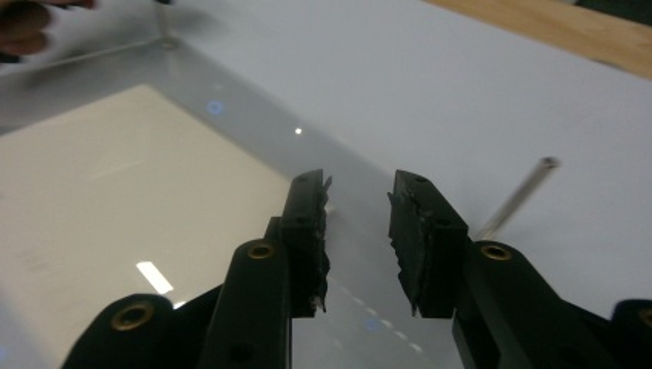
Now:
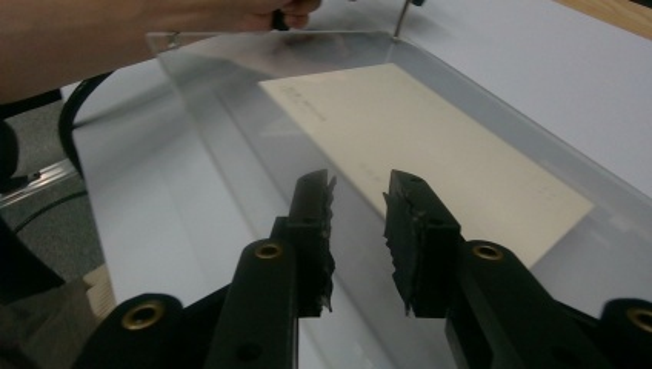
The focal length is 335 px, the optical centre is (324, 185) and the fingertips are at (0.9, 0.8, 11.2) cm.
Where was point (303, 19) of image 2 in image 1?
[35, 42]
